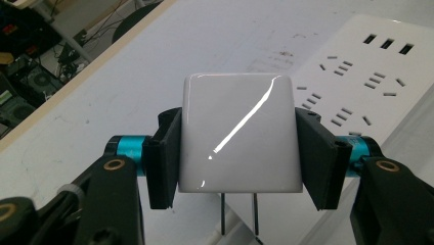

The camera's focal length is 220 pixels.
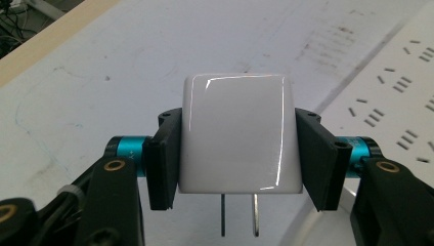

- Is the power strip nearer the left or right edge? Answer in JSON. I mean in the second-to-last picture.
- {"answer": "right"}
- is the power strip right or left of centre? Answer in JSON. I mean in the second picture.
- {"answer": "right"}
